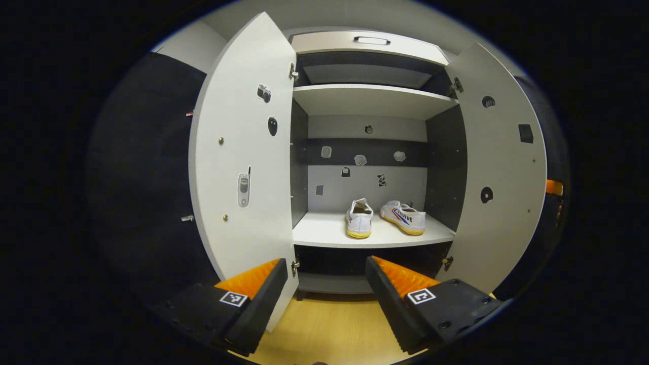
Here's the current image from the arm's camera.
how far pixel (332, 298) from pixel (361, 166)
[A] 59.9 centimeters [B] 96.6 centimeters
A
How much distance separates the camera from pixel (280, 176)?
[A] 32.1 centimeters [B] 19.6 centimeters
A
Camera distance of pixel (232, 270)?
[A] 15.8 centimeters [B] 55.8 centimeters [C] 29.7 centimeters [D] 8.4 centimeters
A
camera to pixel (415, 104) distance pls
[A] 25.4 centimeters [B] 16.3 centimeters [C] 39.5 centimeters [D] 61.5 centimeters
C
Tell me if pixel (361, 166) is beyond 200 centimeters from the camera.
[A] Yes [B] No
B
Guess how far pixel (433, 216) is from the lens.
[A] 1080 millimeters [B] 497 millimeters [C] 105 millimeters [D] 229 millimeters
B
